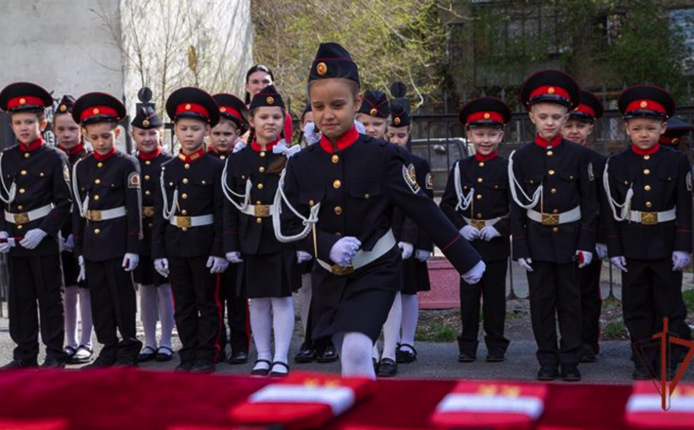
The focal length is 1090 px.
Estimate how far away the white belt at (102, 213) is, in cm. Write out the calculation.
Edge pixels: (83, 216), (126, 211)
Real span ~ 32.0 cm
Span in pixels = sqrt((126 - 83)**2 + (216 - 211)**2) = 43 px
Depth = focal length * real span / span in pixels = 1090 * 32.0 / 43 = 811.2 cm
